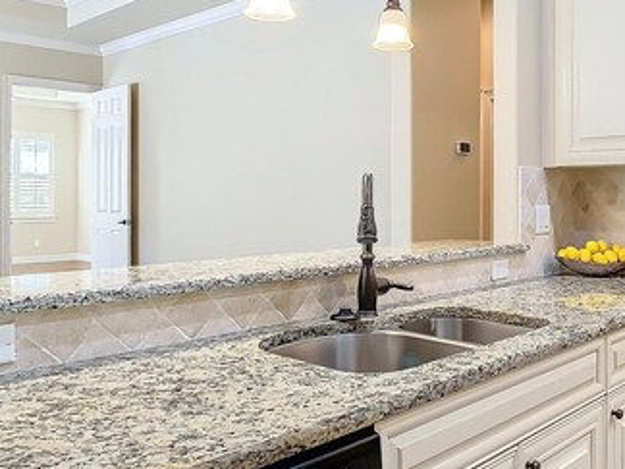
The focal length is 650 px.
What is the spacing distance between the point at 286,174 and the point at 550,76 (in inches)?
107

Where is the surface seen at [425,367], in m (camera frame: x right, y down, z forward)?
(0.23, 0.27, 1.31)

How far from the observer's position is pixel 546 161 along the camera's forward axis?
2538 mm

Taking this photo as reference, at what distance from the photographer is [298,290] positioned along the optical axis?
180 cm

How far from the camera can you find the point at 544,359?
4.88ft

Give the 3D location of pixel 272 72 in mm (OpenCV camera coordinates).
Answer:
(-286, -1250, 5065)

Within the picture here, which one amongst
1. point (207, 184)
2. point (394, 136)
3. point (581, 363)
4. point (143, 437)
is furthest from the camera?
point (207, 184)

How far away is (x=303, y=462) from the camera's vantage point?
997 millimetres

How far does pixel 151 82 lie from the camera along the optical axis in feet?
21.1

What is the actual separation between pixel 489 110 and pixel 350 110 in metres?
0.94

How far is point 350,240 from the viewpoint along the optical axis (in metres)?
4.54

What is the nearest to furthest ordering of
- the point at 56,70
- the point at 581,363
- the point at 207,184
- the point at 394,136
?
the point at 581,363
the point at 394,136
the point at 207,184
the point at 56,70

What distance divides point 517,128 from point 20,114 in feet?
32.5

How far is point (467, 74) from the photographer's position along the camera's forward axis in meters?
3.86

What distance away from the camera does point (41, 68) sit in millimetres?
6794

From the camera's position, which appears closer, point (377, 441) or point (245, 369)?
point (377, 441)

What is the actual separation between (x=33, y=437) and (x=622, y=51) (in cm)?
224

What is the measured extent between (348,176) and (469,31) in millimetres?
1261

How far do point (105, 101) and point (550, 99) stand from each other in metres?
5.23

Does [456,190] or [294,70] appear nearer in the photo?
[456,190]

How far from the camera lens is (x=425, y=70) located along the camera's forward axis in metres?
3.57

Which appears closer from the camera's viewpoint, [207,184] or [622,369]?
[622,369]

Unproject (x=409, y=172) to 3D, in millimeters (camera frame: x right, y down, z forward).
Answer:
(544, -341, 3544)
